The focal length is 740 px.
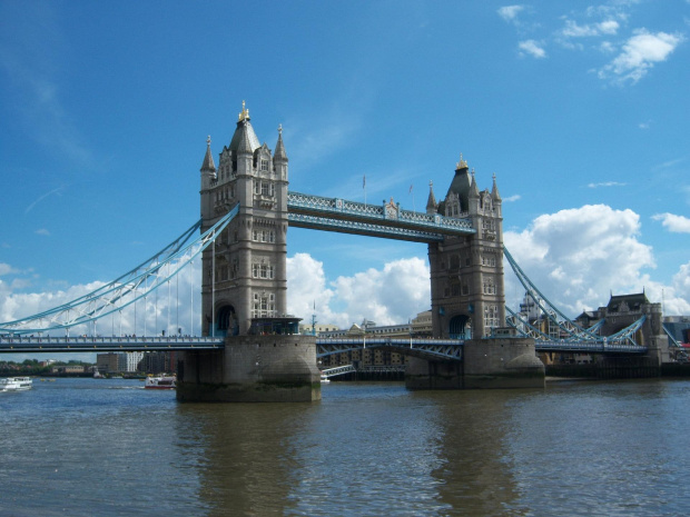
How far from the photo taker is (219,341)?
60.2 metres

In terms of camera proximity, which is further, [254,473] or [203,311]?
[203,311]

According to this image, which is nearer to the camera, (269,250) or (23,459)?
(23,459)

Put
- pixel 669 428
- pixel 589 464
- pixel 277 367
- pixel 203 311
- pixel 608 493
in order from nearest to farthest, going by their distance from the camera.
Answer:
1. pixel 608 493
2. pixel 589 464
3. pixel 669 428
4. pixel 277 367
5. pixel 203 311

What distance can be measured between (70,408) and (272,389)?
17.6 metres

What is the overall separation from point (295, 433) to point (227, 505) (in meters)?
16.8

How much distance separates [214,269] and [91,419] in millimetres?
20272

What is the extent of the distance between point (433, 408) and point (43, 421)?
87.1 feet

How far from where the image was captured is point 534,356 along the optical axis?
261ft

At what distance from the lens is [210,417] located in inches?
1844

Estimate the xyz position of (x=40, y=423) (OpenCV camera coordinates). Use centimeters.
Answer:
(-1915, 1036, 4653)

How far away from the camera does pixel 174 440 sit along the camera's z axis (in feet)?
116

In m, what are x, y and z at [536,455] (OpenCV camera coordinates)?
(7.75, 7.96, 29.88)

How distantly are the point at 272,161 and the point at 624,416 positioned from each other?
3693 centimetres

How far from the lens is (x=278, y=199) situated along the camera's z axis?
66625mm

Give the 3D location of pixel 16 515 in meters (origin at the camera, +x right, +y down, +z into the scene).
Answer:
(-8.84, 6.91, 19.89)

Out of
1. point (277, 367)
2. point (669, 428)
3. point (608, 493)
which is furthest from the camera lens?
point (277, 367)

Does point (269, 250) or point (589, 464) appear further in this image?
point (269, 250)

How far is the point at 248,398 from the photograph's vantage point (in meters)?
58.1

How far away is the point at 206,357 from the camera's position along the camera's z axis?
6250 centimetres

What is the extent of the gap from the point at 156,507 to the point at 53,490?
4.52m

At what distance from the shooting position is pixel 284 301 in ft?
216

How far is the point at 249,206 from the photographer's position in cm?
6438
